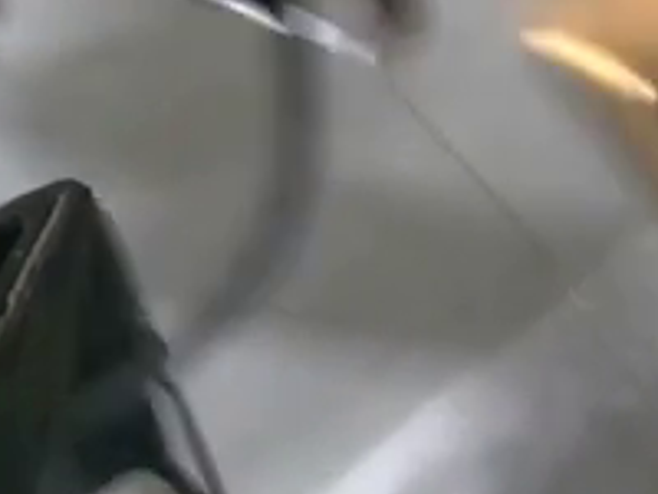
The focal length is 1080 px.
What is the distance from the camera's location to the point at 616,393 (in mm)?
874

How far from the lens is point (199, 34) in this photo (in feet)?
2.330

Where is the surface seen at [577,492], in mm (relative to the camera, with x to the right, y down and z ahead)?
(202, 199, 863)

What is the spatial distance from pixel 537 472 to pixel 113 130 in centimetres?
44.8

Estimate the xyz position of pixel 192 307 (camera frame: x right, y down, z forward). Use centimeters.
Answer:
(-10.4, 4.7, 85.1)

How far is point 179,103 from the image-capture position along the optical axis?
0.737m

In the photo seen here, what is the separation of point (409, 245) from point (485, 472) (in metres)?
0.226

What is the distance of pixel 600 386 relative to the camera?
0.888m

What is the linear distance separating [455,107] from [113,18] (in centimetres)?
25.4

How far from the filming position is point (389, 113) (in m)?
0.783

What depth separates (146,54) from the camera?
0.709 m

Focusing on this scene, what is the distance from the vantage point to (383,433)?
1018 millimetres

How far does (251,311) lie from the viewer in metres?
0.872

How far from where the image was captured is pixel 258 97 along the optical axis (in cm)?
74.8

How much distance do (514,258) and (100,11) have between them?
15.97 inches

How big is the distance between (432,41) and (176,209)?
219mm

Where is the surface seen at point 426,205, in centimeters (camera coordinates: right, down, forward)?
(7.8, -3.3, 84.5)
